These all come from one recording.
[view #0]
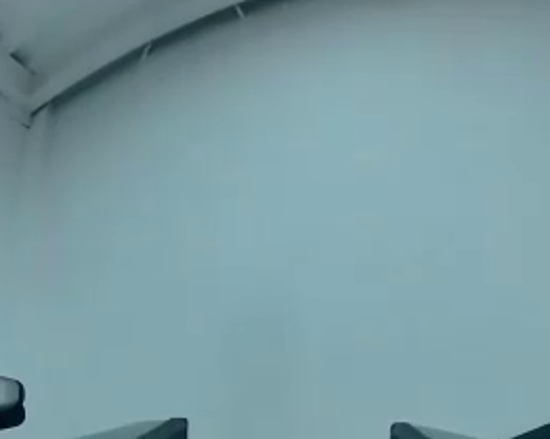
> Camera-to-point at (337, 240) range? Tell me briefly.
Looks like 37.4 inches.
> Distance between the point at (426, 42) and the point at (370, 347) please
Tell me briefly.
46.0 inches or so.
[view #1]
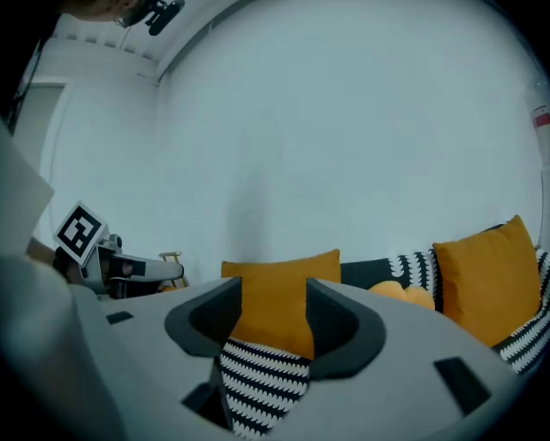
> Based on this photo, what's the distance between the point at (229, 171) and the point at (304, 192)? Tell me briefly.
roughly 17.0 inches
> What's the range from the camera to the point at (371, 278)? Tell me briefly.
Maybe 15.7 inches.
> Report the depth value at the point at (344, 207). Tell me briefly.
Close to 18.6 inches.
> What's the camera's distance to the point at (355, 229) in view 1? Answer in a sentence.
It's roughly 18.1 inches from the lens.
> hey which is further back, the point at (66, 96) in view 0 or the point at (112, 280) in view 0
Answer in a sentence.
My answer is the point at (66, 96) in view 0.
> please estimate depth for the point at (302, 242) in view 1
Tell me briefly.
21.9 inches from the camera.
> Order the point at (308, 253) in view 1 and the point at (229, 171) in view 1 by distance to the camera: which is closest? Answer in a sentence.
It's the point at (308, 253) in view 1.
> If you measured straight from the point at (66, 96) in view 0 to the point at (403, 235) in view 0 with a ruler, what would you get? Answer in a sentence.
That's roughly 75.8 inches.
